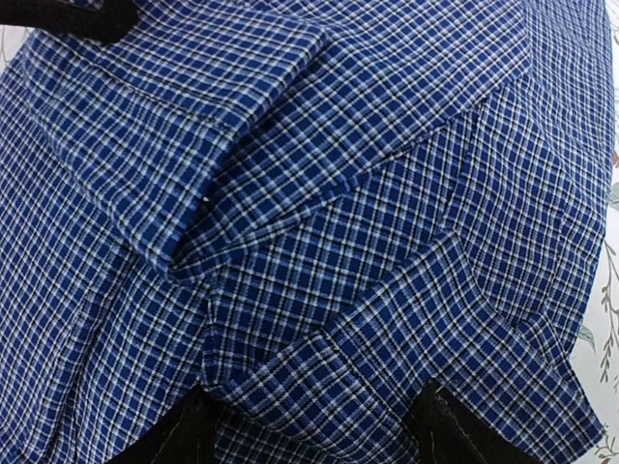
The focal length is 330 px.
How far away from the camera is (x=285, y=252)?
98mm

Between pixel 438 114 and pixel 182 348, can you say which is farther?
pixel 438 114

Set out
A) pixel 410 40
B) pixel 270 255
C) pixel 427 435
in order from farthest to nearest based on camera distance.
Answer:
1. pixel 410 40
2. pixel 270 255
3. pixel 427 435

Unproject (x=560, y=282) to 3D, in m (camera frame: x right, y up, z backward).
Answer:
(0.102, -0.021, -0.107)

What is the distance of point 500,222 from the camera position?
112 millimetres

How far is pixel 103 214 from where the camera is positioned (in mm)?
91

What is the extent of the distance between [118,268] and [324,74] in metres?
0.095

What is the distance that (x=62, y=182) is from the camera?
9.3cm

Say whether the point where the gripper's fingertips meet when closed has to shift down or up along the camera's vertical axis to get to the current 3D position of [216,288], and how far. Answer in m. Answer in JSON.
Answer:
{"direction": "up", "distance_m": 0.035}

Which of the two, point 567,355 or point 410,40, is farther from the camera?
point 410,40

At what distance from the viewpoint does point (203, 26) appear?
99mm

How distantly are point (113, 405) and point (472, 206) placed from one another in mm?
142

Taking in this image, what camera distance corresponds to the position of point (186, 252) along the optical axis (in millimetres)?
90

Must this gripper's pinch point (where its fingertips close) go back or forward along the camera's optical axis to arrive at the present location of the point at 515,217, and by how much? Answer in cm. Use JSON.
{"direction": "forward", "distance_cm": 1.9}

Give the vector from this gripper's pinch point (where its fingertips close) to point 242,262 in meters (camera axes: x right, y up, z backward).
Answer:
(-0.022, 0.043, -0.002)

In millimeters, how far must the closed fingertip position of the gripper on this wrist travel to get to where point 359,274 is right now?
42

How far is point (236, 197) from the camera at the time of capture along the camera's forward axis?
0.096 metres

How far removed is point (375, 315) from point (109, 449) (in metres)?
0.100

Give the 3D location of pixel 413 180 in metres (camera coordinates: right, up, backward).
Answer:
(0.035, 0.017, -0.108)

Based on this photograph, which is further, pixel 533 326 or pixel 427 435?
pixel 533 326

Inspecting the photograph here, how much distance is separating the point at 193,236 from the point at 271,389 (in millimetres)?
48

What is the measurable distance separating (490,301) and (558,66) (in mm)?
141

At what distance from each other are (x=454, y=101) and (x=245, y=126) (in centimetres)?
8.3

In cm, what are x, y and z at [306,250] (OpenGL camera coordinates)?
(-0.2, -0.6, -9.9)

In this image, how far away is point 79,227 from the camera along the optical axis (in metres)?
0.091

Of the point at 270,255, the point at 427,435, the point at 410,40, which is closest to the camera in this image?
the point at 427,435

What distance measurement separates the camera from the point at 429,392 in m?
0.081
